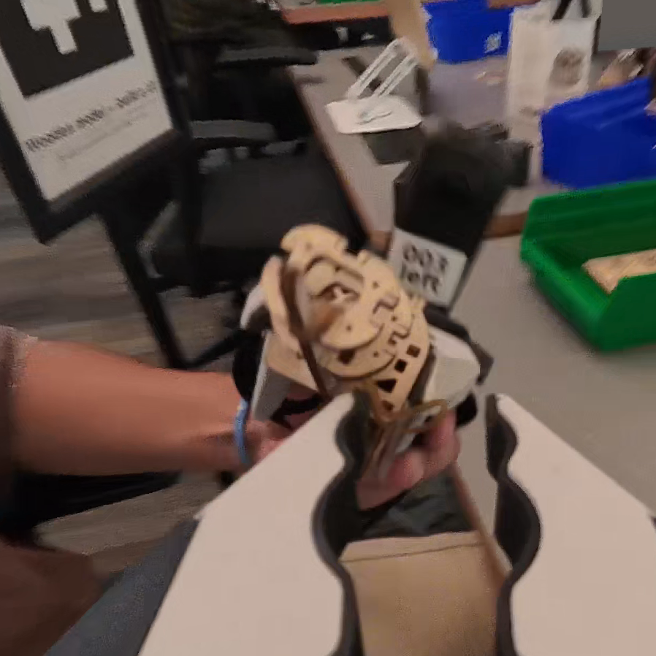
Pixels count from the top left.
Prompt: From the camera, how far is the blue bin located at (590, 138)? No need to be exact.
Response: 35 inches

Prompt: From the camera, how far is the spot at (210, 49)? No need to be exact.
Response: 92 inches

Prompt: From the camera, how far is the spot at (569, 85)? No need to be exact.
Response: 49 inches

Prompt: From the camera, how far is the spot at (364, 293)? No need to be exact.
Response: 6 inches

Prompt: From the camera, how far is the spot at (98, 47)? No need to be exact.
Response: 25 inches

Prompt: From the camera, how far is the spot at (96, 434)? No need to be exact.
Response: 16 inches

